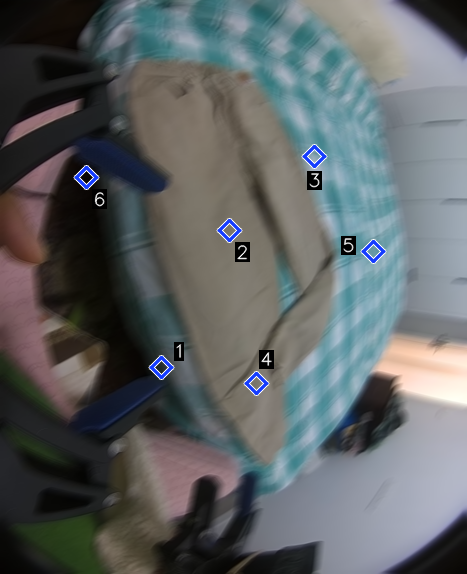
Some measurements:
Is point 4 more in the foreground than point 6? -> Yep
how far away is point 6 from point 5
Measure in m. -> ~1.19m
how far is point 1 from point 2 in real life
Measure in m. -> ~0.28m
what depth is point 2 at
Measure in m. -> ~0.37m
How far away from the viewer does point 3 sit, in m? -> ~0.54m
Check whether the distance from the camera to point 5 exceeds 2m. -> Nope
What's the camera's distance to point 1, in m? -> ~0.38m
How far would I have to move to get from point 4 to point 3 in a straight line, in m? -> ~0.62m
